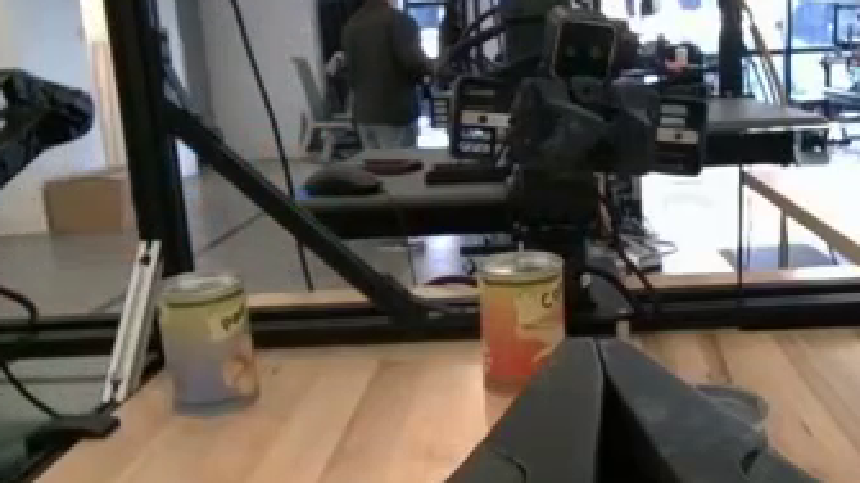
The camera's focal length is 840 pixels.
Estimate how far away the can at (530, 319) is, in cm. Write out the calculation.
Actual span ≈ 6.0 cm
Edges: (480, 322), (562, 318)
Span in the image = √((562 - 480)² + (322 - 318)²) = 82 px
Distance from the camera = focal length × actual span / span in the image = 840 × 6.0 / 82 = 61.5 cm
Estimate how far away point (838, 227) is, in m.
0.498
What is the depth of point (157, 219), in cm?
75.0
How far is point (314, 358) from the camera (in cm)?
74.8
